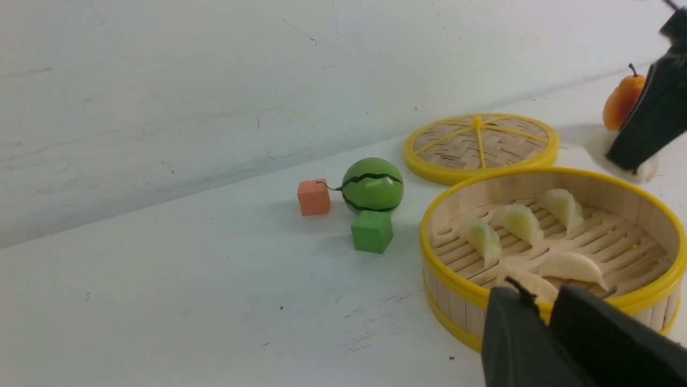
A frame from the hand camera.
nearer the camera? the spot at <258, 325> or the spot at <502, 95>
spot at <258, 325>
Point to the steamer wall.
<462, 317>
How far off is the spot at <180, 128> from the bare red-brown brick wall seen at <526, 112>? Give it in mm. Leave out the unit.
No bare red-brown brick wall visible
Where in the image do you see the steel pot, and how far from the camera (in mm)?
Not visible
